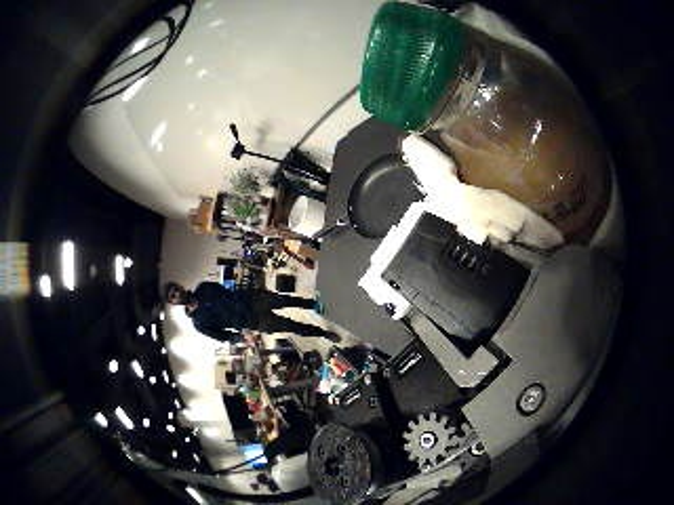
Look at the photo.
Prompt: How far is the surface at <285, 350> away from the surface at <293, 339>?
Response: 28.0 cm

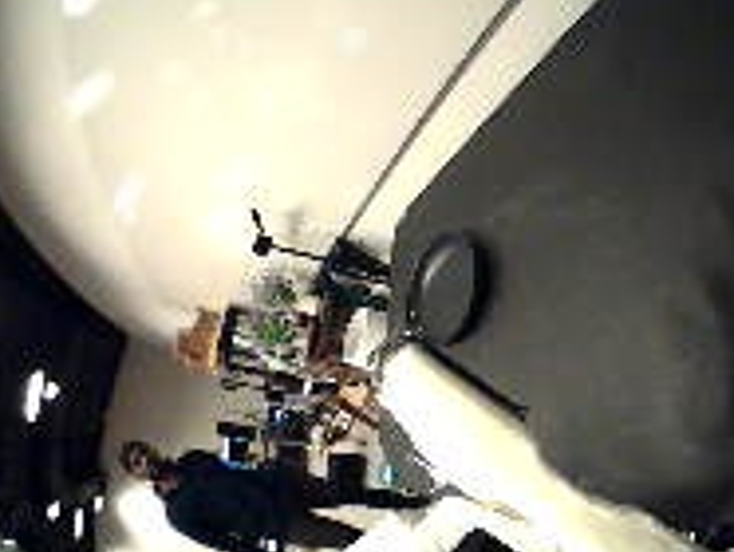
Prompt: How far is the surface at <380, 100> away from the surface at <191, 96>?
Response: 61.8 cm

